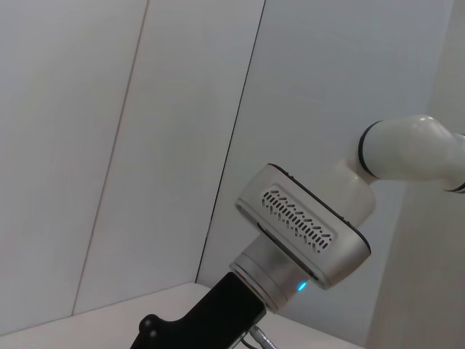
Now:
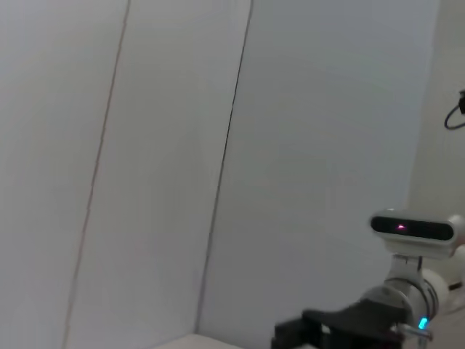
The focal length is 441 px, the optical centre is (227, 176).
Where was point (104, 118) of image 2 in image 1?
[126, 81]
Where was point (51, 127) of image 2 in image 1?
[79, 87]
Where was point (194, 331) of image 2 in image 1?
[195, 280]
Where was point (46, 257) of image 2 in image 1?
[69, 207]
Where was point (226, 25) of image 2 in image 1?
out of view
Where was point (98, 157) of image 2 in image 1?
[119, 117]
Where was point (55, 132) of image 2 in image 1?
[82, 92]
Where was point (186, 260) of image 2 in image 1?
[192, 218]
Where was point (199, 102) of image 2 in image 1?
[215, 67]
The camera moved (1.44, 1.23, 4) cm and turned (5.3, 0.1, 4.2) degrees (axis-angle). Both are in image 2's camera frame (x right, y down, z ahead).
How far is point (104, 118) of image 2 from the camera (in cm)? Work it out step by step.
In image 1: (126, 81)
Lens distortion: small
Corrected for the turn = (126, 81) rotated by (-5.3, -0.1, -4.2) degrees = (122, 130)
Parallax in x = 122 - 104 = 18 px
Pixels from centre = 122 - 227 = -105 px
Depth = (focal length · move right - pixels from centre · move ahead) / parallax = (441 · 1.44 - (-105) · 4) / 18 = (635.04 - (-420)) / 18 = 1055.04 / 18 = 58.6 cm
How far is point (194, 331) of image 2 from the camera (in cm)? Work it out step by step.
In image 1: (195, 280)
Lens distortion: small
Corrected for the turn = (195, 280) rotated by (-5.3, -0.1, -4.2) degrees = (203, 326)
Parallax in x = 203 - 194 = 9 px, too small to triangulate
Depth by eye ≈ 87.6 cm
